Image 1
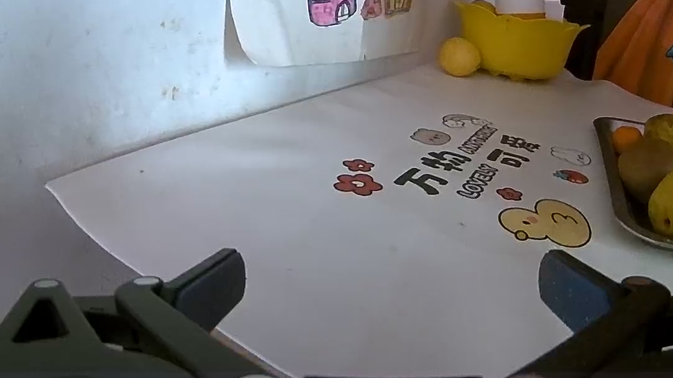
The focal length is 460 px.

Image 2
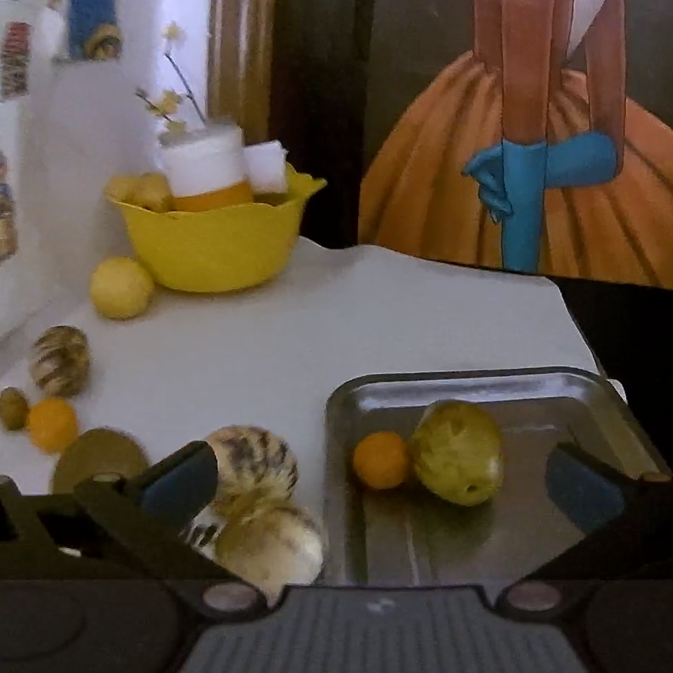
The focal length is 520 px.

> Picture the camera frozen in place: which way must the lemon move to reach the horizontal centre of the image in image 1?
left
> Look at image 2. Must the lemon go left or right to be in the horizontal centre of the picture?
right
